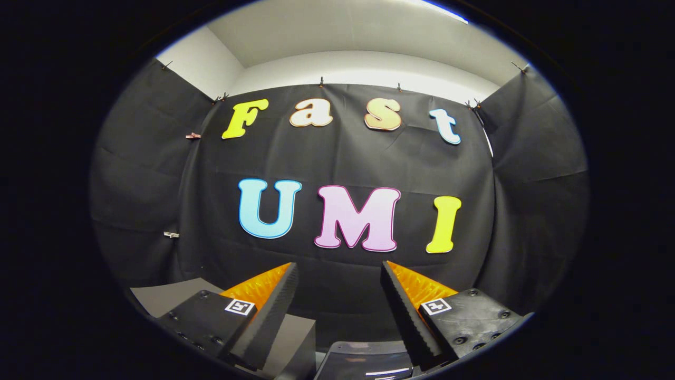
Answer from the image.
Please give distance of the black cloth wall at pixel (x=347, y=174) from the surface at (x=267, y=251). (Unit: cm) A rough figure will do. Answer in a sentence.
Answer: My estimate is 57 centimeters.
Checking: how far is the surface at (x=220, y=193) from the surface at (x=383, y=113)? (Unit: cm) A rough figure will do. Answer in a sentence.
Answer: I'd say 102 centimeters.
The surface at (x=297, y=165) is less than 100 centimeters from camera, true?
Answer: Yes
